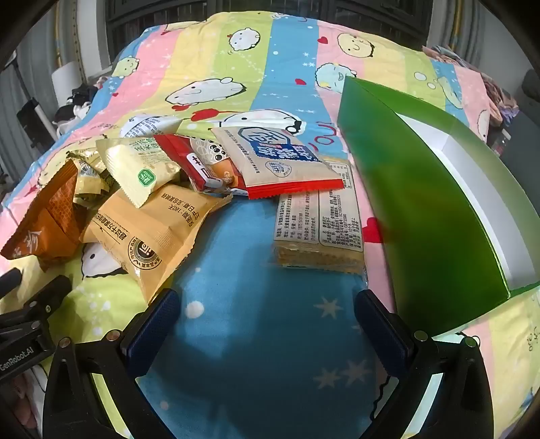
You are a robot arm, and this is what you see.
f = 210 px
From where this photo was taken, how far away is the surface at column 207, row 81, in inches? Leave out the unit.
14.2

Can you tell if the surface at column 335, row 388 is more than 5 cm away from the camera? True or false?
true

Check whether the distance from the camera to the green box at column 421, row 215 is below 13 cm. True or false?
true

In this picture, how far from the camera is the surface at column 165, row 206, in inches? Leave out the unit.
4.3

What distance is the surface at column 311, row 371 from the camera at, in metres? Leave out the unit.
0.080

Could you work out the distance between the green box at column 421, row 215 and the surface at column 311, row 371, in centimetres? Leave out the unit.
8.9

